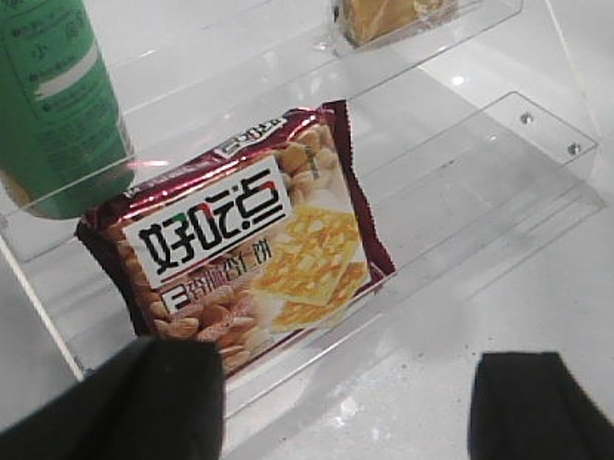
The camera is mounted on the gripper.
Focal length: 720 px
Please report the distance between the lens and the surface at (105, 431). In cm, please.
Close to 9.1 centimeters.
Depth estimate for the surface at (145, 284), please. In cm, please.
The camera is 34.7 centimeters from the surface at (145, 284).
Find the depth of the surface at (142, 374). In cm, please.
The surface at (142, 374) sits about 10.6 centimeters away.
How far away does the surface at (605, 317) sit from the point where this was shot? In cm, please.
About 42.0 centimeters from the camera.
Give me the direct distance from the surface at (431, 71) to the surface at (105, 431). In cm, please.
Estimated: 54.3 centimeters.
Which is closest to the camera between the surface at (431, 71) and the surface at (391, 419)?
The surface at (391, 419) is closer.
